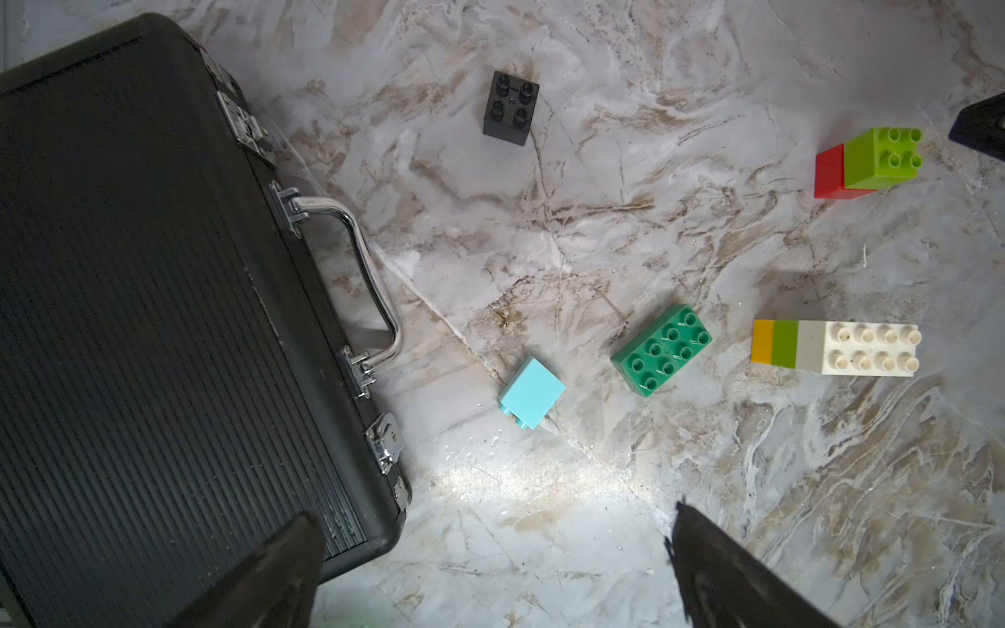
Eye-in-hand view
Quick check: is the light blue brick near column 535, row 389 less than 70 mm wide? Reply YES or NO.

YES.

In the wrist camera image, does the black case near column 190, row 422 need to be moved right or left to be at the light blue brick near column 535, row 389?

right

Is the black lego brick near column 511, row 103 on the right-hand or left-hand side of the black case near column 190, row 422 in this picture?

right

